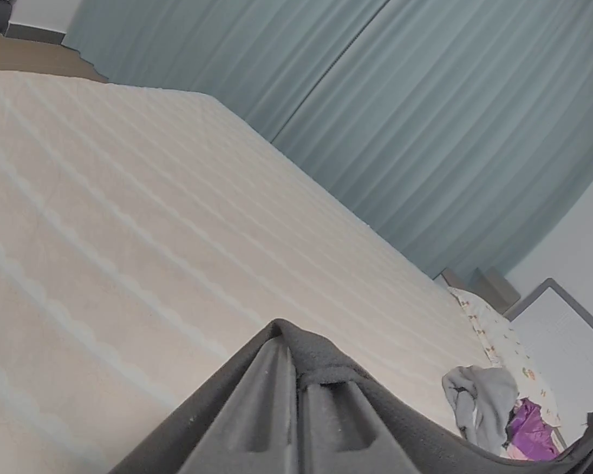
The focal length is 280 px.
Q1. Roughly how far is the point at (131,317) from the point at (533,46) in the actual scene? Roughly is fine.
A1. 196 centimeters

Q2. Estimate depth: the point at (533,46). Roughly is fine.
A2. 101 centimeters

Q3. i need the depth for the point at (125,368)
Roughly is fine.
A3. 21 centimeters

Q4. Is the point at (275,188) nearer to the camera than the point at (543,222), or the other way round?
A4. The point at (275,188)

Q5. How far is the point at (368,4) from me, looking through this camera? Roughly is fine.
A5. 107 centimeters

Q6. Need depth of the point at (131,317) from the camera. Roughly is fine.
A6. 25 centimeters

